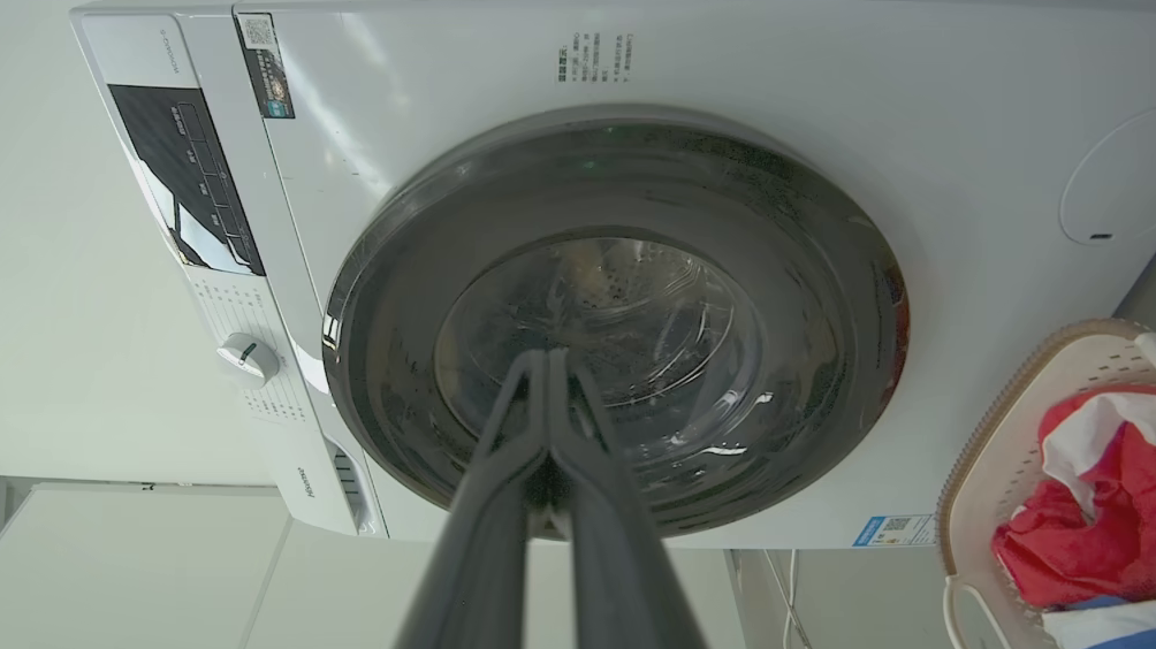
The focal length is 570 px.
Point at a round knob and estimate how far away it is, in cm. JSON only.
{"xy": [245, 351], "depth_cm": 52.9}
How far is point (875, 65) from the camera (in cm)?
35.8
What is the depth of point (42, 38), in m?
0.847
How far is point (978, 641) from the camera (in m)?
0.472
